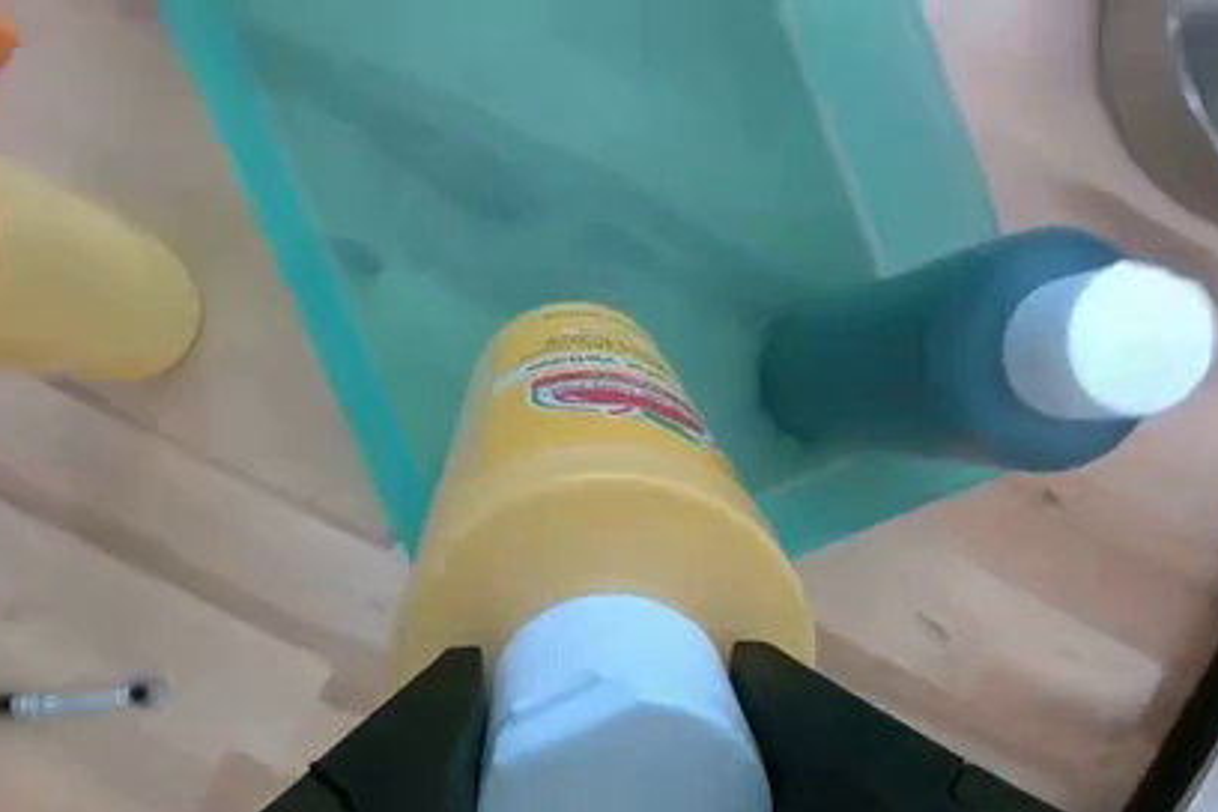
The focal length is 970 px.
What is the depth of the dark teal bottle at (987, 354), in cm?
20.5
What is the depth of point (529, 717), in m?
0.084
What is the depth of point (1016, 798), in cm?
7.1
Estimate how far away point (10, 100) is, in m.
0.313
